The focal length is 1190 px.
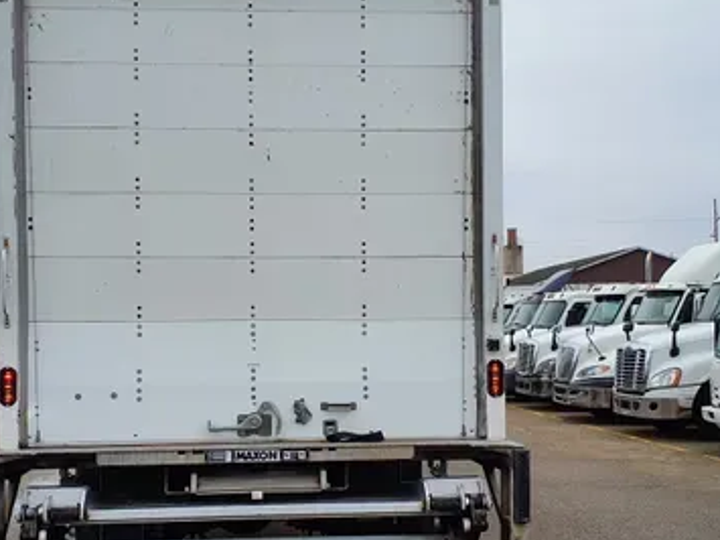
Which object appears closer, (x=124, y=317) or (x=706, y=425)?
(x=124, y=317)

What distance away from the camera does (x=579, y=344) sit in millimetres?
23853

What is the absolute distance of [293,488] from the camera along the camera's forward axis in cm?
576

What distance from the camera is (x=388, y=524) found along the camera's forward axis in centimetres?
592

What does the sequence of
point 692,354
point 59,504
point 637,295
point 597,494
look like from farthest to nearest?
1. point 637,295
2. point 692,354
3. point 597,494
4. point 59,504

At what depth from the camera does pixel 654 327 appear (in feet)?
69.4

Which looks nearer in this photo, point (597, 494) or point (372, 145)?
point (372, 145)

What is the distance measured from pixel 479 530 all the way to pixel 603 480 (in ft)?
27.2

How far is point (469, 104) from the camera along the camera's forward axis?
6.00 m

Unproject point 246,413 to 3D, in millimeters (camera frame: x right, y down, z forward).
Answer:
(-553, 696, 5769)

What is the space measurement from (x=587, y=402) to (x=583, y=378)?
0.46m

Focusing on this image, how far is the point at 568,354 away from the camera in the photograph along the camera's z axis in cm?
2396

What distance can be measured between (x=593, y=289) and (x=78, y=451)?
881 inches

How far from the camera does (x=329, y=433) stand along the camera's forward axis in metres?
5.78

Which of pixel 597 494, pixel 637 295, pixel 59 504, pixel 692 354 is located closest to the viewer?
pixel 59 504

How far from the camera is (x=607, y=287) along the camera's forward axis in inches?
1042

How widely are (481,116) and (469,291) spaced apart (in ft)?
2.81

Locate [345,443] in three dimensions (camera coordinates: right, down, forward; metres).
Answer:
(-0.07, 0.83, 5.70)

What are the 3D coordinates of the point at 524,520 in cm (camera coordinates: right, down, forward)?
(79, 121, 573)

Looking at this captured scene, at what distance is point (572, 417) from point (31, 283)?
20325mm

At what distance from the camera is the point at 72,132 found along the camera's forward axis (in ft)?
19.0

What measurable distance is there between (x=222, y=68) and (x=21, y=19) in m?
0.98

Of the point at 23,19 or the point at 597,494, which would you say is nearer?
the point at 23,19
